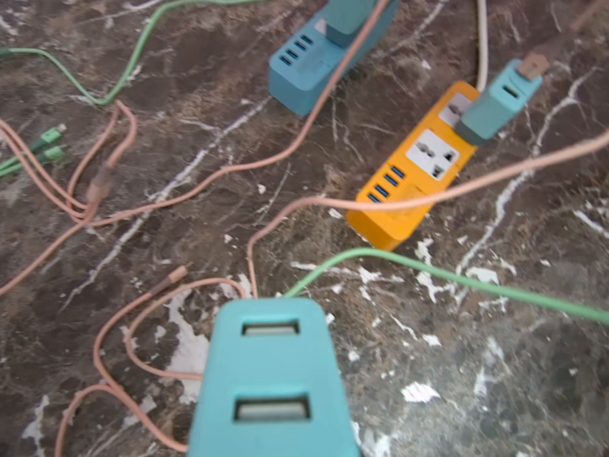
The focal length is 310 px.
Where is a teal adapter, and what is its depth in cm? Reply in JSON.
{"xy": [273, 454], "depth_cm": 4.4}
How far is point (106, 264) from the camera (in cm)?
25.3
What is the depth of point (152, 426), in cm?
21.2
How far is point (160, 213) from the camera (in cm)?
26.7
